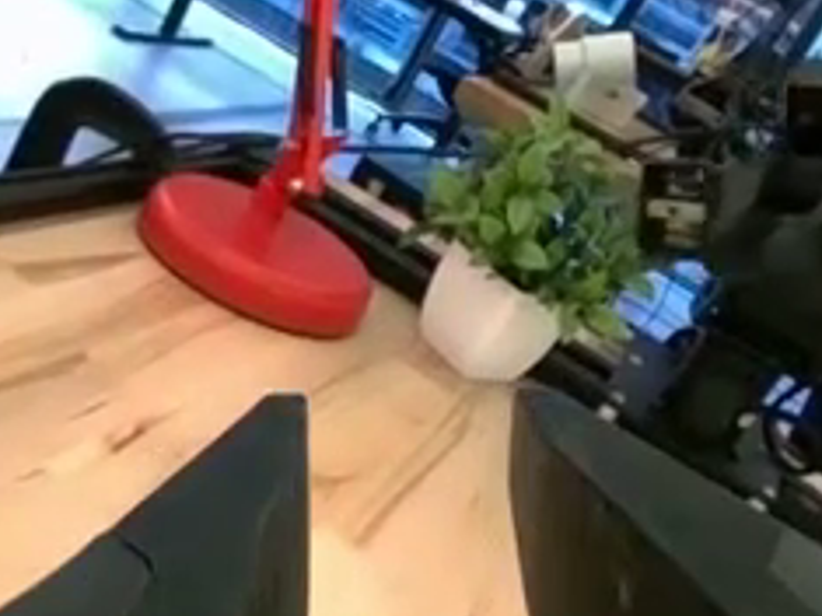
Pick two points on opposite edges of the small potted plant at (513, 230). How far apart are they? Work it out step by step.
Actual size ≈ 12.6 cm
Edges: (482, 147), (555, 340)
Apparent size = sqrt((555 - 482)^2 + (340 - 147)^2) = 206 px
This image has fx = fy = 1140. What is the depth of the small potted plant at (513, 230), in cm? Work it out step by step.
Distance = focal length * actual size / apparent size = 1140 * 12.6 / 206 = 69.7 cm
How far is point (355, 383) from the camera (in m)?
0.62
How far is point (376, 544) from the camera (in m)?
0.48
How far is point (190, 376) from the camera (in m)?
0.54
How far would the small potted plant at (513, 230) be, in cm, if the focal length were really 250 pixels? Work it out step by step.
Distance = focal length * actual size / apparent size = 250 * 12.6 / 206 = 15.3 cm
